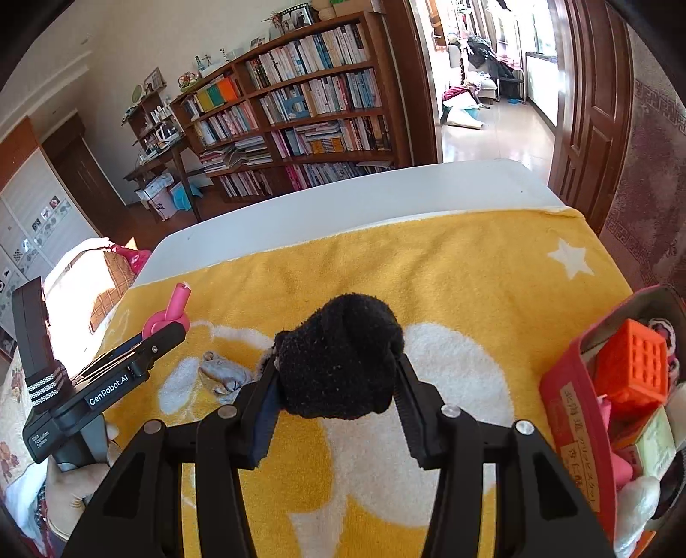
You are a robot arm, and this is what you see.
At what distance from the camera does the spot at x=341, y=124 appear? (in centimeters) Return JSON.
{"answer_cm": 120.7}
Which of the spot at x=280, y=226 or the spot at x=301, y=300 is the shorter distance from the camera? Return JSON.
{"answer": "spot at x=301, y=300"}
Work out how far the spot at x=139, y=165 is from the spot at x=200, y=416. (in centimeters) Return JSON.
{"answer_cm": 264.8}
